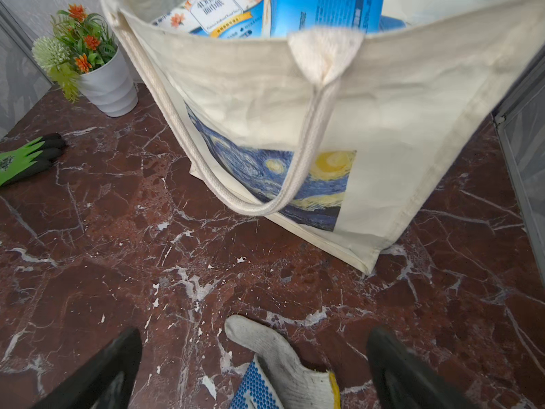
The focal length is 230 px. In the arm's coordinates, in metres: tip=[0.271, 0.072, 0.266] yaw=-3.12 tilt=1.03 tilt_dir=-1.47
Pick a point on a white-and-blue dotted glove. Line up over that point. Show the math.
White-and-blue dotted glove: pixel (279, 368)
Going straight down, the gripper lands at: (276, 352)
Error right in the image ≈ 0.003 m
Error up in the image ≈ -0.016 m
Image right, in the arm's axes = (cos(yaw), sin(yaw)) = (cos(-3.12), sin(-3.12)) = (-1.000, -0.022)
Image up, in the arm's axes = (-sin(yaw), cos(yaw)) = (0.022, -1.000)
Move = error right × image right + error up × image up = 0.003 × (-1.000, -0.022) + (-0.016) × (0.022, -1.000) = (-0.003, 0.016) m
New position = tip + move = (0.271, 0.072) + (-0.003, 0.016) = (0.268, 0.088) m
Distance to move = √((-0.003)² + 0.016²) = 0.016 m
Lined up before the move (within 0.02 m)? 0.016 < 0.02, so yes
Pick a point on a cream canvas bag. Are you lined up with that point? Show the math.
Cream canvas bag: pixel (375, 117)
Going straight down, the gripper lands at: (276, 352)
Error right in the image ≈ 0.083 m
Error up in the image ≈ 0.124 m
Image right, in the arm's axes = (cos(yaw), sin(yaw)) = (cos(-3.12), sin(-3.12)) = (-1.000, -0.022)
Image up, in the arm's axes = (-sin(yaw), cos(yaw)) = (0.022, -1.000)
Move = error right × image right + error up × image up = 0.083 × (-1.000, -0.022) + 0.124 × (0.022, -1.000) = (-0.080, -0.126) m
New position = tip + move = (0.271, 0.072) + (-0.080, -0.126) = (0.191, -0.054) m
Distance to move = √((-0.080)² + (-0.126)²) = 0.149 m
Lined up (within 0.02 m)? 0.149 ≥ 0.02, so no
